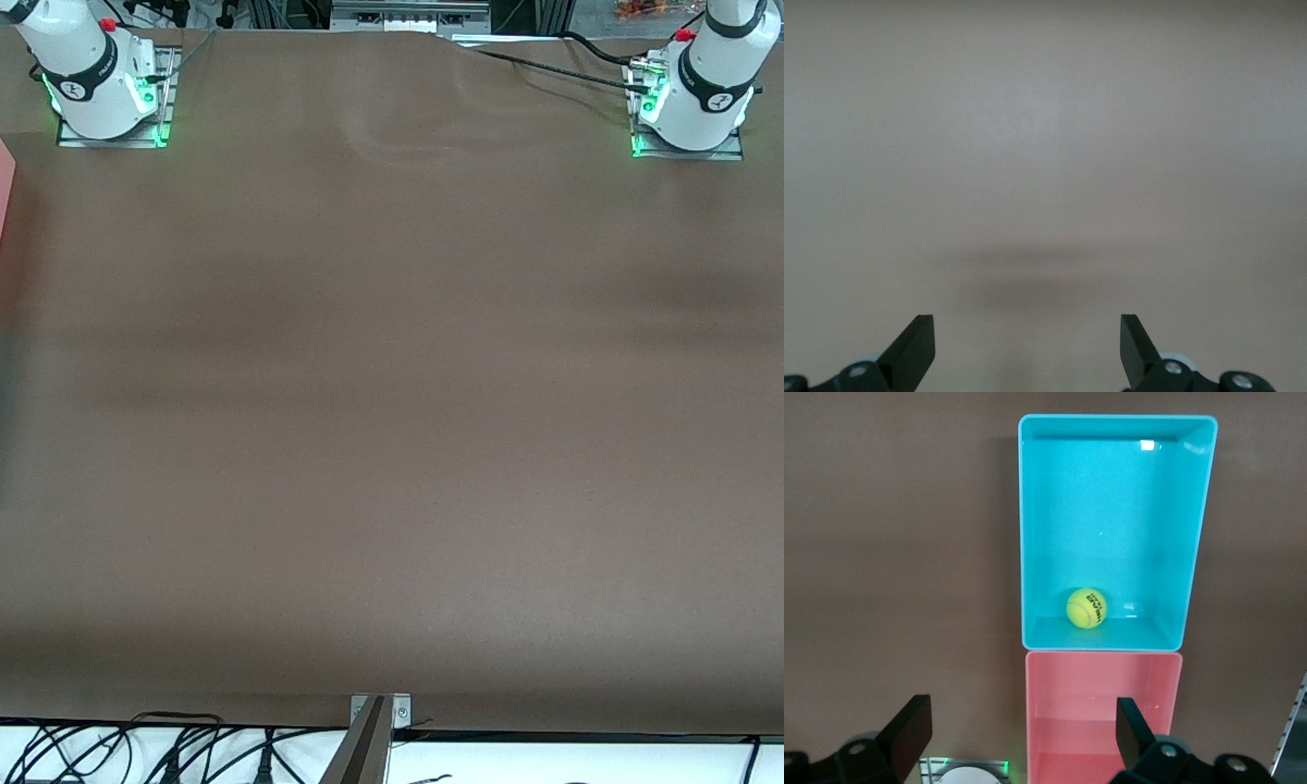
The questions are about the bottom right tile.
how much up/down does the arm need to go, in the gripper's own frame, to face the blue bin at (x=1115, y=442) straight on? 244 millimeters up
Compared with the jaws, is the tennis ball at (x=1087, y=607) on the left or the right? Right
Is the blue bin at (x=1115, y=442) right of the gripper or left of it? Right
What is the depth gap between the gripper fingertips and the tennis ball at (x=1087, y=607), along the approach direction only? Approx. 341 millimeters
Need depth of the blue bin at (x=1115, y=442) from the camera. Approx. 477 millimeters
